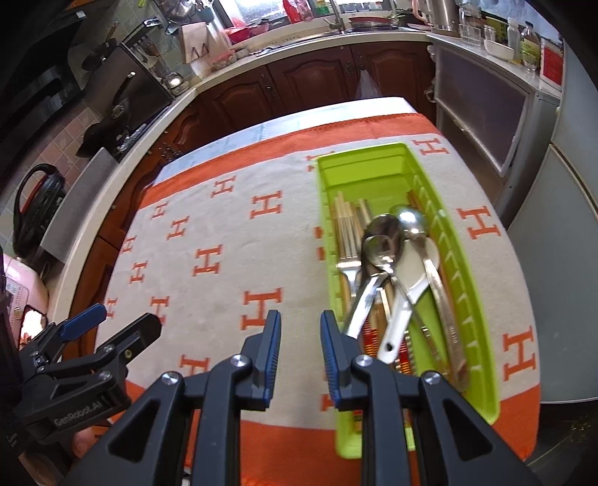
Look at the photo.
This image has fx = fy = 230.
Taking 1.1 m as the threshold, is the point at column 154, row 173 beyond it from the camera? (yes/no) no
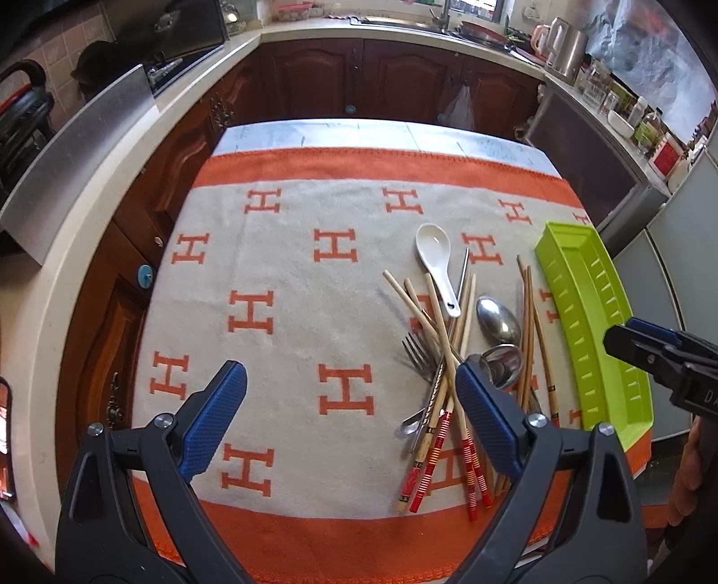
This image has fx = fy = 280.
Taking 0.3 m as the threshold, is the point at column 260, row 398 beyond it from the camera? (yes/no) no
